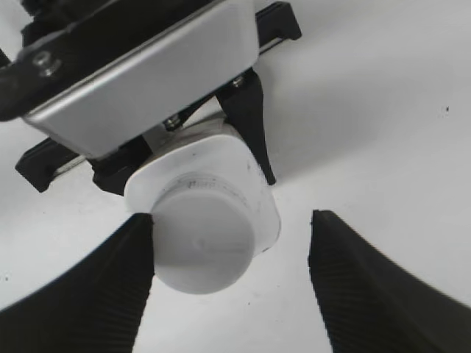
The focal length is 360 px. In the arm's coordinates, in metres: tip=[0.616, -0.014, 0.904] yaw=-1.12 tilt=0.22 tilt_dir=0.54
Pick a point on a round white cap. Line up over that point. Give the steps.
Round white cap: at (202, 239)
Spot straight below the gripper: (233, 237)
Gap right in the image ≈ -0.011 m
Gap up in the image ≈ 0.000 m
Image right, in the arm's axes = (cos(yaw), sin(yaw)) = (cos(-1.12), sin(-1.12)) = (0.436, -0.900)
Image up, in the arm's axes = (-sin(yaw), cos(yaw)) = (0.900, 0.436)
Move = gap right × image right + gap up × image up = -0.011 × (0.436, -0.900) + 0.000 × (0.900, 0.436) = (-0.005, 0.010) m
Goal = tip + move = (0.616, -0.014) + (-0.005, 0.010) = (0.611, -0.004) m
Distance to move = √((-0.005)² + 0.010²) = 0.011 m
Already lined up (within 0.02 m)? 0.011 < 0.02, so yes
